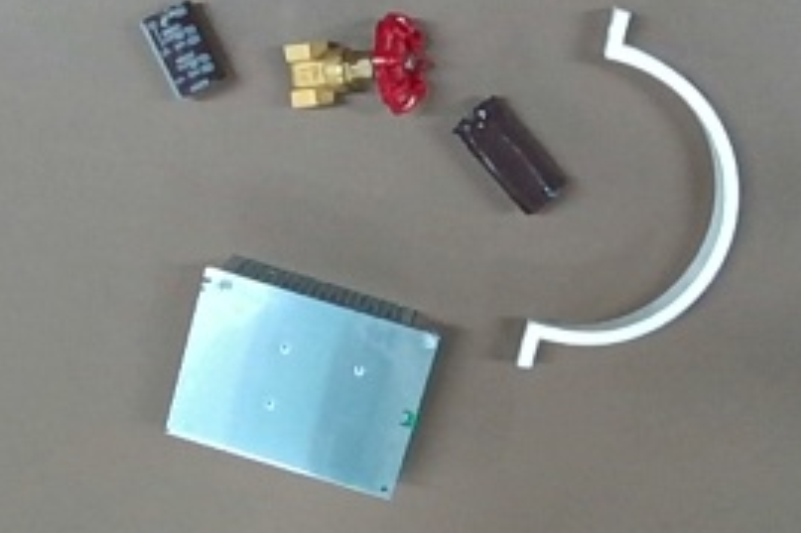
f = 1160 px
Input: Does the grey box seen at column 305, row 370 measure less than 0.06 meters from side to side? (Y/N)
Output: N
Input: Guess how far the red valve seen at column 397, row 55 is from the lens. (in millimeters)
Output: 588 millimeters.
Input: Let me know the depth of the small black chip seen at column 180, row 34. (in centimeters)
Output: It's roughly 61.5 centimeters from the lens.
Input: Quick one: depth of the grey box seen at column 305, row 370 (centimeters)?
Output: Around 62.1 centimeters.
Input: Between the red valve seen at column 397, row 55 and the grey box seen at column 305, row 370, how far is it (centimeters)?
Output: Somewhere around 17.6 centimeters.
